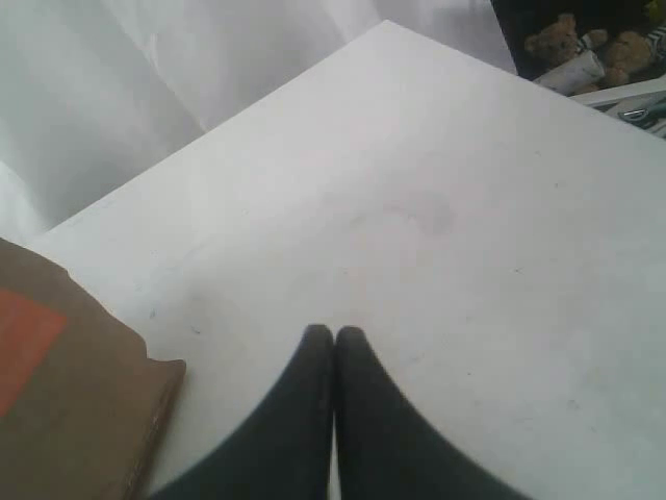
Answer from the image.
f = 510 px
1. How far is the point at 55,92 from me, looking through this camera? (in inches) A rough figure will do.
around 27 inches
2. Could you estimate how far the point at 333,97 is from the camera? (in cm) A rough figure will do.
around 60 centimeters
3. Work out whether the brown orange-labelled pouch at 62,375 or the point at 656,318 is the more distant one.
the brown orange-labelled pouch at 62,375
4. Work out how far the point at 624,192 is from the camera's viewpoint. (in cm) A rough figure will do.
around 31 centimeters
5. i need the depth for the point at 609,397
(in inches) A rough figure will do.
around 9 inches
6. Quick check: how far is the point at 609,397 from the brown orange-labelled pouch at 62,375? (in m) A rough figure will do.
around 0.28 meters
